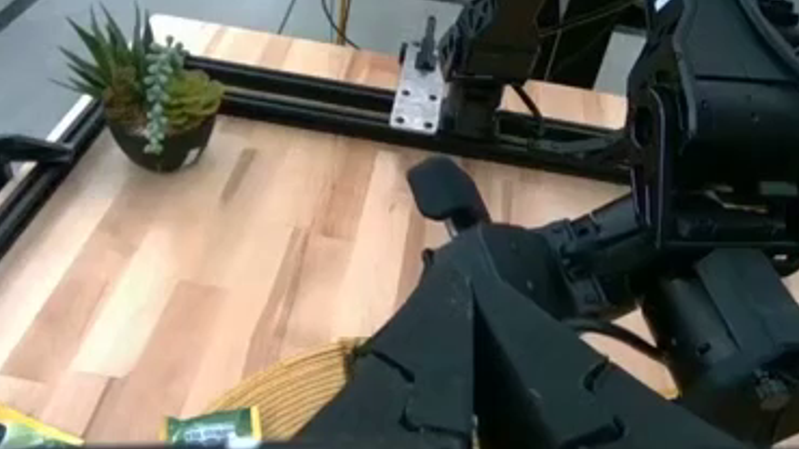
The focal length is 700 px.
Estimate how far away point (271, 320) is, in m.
0.547
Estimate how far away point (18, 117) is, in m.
2.029
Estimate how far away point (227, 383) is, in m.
0.500
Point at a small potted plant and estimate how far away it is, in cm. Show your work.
Position in the image: (158, 98)
Opposite edges: (106, 118), (176, 44)
Size in pixels = sqrt((176 - 106)^2 + (118 - 44)^2) = 102 px
Physical size: about 9.0 cm
Distance from the camera = focal length * physical size / size in pixels = 700 * 9.0 / 102 = 61.8 cm
